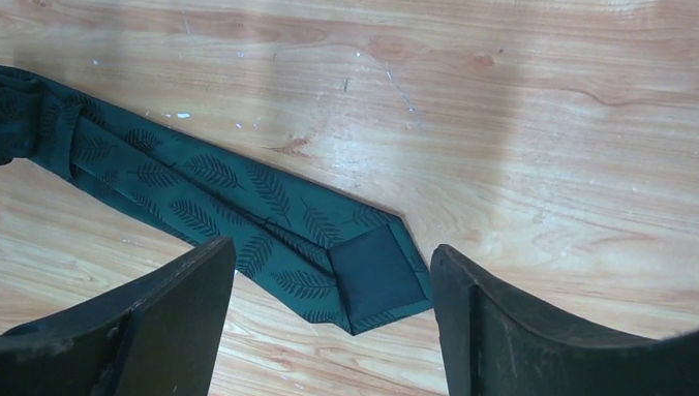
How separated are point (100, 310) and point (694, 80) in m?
0.240

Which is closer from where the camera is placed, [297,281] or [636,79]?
[636,79]

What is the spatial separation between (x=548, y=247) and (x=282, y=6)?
189 mm

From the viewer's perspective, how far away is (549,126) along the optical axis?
0.215 meters

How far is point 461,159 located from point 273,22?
0.412 feet

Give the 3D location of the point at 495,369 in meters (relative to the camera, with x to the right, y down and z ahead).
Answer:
(0.028, 0.032, 0.083)

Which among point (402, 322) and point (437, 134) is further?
point (402, 322)

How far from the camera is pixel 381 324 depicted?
26.4 centimetres

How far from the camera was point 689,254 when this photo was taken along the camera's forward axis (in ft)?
0.694

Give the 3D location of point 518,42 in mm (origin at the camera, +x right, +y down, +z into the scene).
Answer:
(80, -74, 210)

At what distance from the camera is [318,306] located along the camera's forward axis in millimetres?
269

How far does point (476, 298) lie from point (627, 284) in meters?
0.172

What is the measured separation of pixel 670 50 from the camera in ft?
0.635

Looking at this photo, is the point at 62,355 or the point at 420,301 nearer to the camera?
the point at 62,355

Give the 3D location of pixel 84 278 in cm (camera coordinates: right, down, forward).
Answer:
(-19.8, 6.0, 32.8)

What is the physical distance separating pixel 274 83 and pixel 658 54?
187 mm

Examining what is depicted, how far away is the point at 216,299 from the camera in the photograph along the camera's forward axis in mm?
131

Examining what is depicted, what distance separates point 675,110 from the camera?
0.199 metres

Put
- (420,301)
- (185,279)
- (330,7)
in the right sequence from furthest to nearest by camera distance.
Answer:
(420,301)
(330,7)
(185,279)

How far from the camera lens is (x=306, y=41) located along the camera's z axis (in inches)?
9.37

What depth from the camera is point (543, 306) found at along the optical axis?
87mm

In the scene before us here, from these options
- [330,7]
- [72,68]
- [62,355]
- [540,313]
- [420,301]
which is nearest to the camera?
[62,355]

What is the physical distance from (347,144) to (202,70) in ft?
0.322
